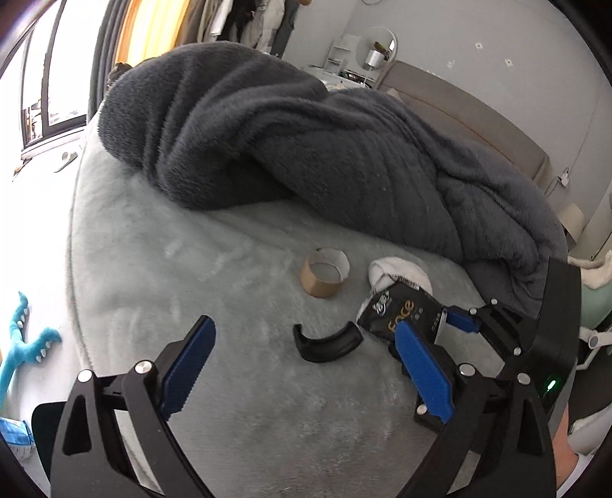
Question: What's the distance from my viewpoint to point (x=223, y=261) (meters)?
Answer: Approx. 0.202 metres

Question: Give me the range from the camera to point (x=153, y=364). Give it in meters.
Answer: Approx. 0.065 metres

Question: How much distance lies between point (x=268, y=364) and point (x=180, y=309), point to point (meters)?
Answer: Approx. 0.075 metres

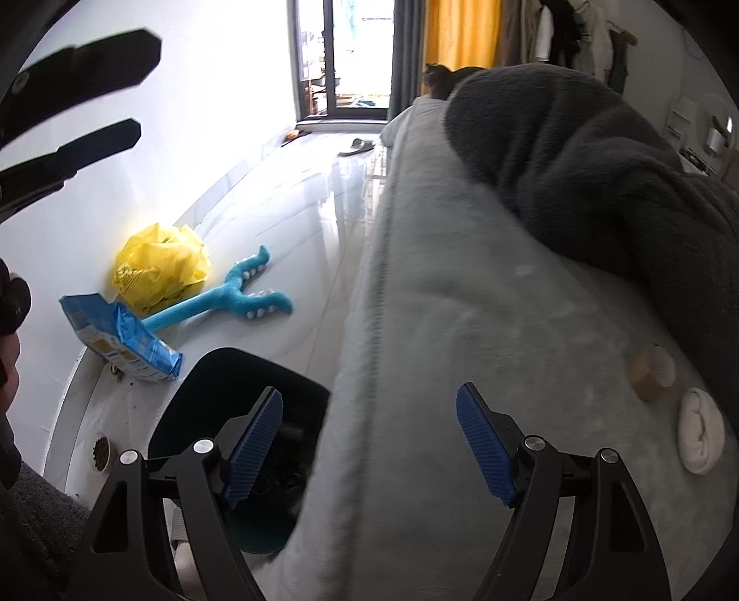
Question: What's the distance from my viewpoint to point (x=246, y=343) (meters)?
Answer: Approx. 0.677 metres

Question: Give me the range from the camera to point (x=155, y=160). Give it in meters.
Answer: Approx. 0.709 metres

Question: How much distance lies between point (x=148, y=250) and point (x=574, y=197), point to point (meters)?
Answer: Approx. 0.995 metres

